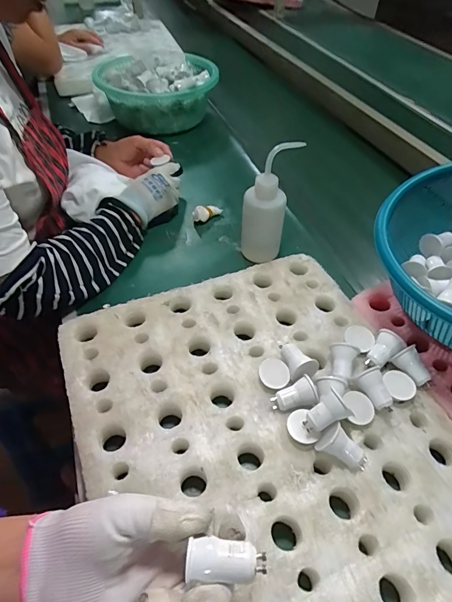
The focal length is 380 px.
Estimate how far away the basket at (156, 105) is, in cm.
88.6
